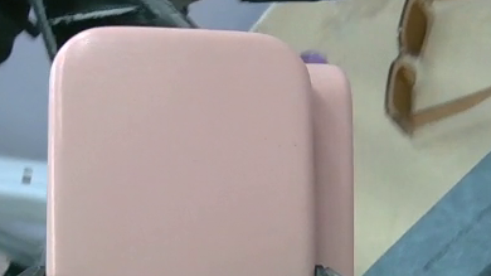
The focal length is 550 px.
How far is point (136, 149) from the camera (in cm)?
13.8
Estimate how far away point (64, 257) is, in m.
0.14
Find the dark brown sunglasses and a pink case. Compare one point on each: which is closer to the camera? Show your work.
Dark brown sunglasses: at (414, 24), depth ~ 51.5 cm
Pink case: at (186, 231), depth ~ 13.8 cm
Comparison: 13.8 < 51.5
Answer: pink case
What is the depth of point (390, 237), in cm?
46.8
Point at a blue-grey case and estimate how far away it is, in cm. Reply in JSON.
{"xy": [476, 233], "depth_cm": 38.2}
